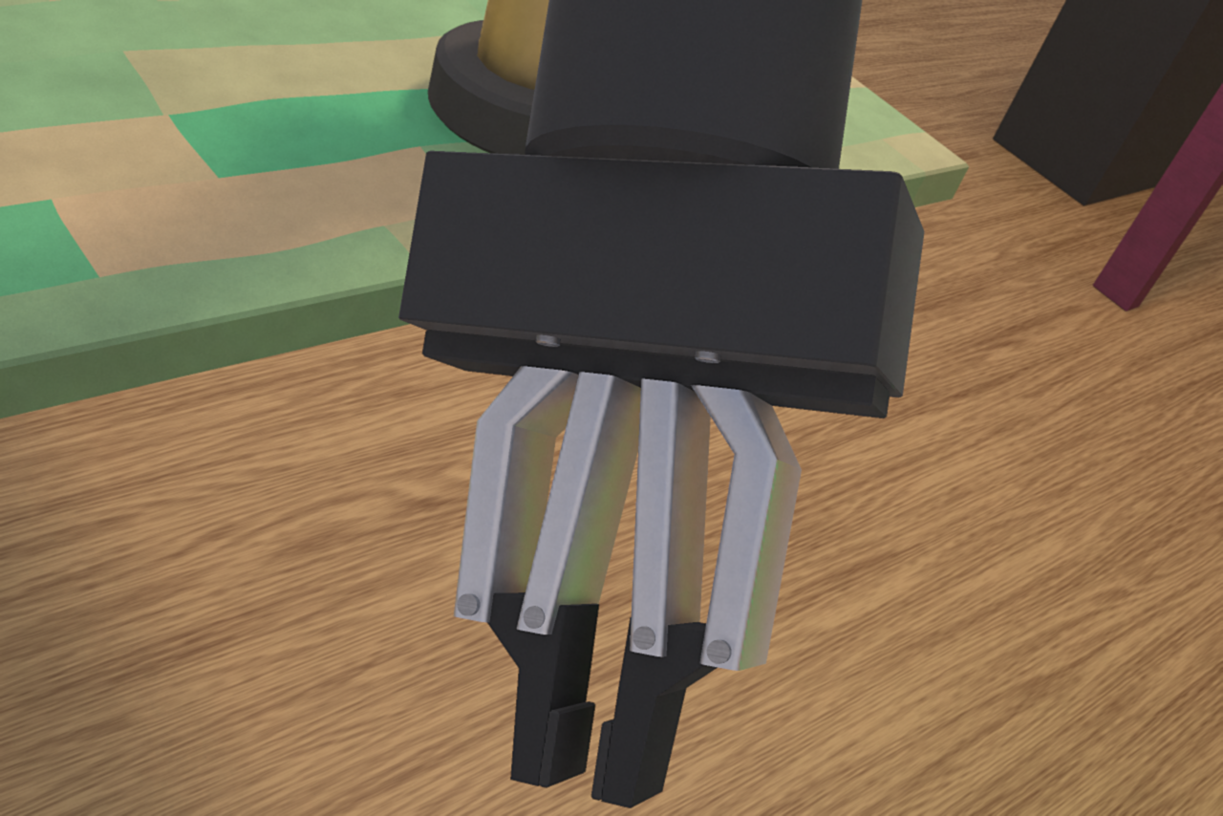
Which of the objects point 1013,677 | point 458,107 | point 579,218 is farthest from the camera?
point 1013,677

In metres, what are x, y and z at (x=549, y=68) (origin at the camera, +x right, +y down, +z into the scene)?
(-0.012, -0.069, 0.254)

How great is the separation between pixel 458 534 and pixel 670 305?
146.2 cm

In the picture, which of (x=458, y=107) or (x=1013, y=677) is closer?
(x=458, y=107)

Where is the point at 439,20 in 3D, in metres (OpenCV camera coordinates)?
(-0.108, -0.244, 0.790)

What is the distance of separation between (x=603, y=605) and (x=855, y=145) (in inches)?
37.56

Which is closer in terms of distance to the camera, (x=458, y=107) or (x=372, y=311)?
(x=372, y=311)

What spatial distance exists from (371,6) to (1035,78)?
254.9cm

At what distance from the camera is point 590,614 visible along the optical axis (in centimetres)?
26.7

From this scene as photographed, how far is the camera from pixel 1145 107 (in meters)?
2.799

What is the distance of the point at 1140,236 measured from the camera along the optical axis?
2.572 metres

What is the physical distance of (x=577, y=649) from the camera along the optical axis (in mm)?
262

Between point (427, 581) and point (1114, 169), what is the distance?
2.087 m

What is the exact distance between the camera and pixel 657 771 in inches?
10.05

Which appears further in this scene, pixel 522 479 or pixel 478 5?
pixel 478 5

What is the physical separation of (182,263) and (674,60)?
1.219 ft

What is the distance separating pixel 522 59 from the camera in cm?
67.0

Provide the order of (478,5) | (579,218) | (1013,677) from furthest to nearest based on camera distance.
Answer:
(1013,677), (478,5), (579,218)

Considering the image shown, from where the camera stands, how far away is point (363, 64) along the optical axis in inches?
28.44

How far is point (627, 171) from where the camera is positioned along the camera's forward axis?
248mm

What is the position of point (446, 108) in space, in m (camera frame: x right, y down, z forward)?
(-0.090, -0.164, 0.684)

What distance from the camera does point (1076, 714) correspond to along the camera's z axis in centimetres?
173.8

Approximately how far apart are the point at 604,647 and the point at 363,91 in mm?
1030
